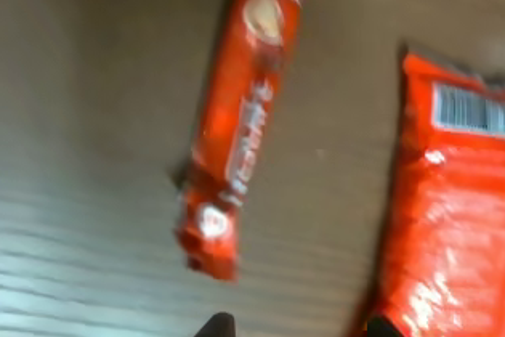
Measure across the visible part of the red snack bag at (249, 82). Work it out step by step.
Actual span ~ 2.4 cm
Edges: (214, 73), (276, 90)
Span in the image = sqrt((276 - 214)**2 + (90 - 73)**2) = 64 px
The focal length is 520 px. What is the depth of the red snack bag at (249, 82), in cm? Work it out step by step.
Depth = focal length * actual span / span in the image = 520 * 2.4 / 64 = 19.5 cm
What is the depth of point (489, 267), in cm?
22.6
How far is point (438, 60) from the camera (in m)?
0.242
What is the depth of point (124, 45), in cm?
19.5
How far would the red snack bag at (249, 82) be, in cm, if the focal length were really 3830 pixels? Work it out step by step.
Depth = focal length * actual span / span in the image = 3830 * 2.4 / 64 = 143.6 cm
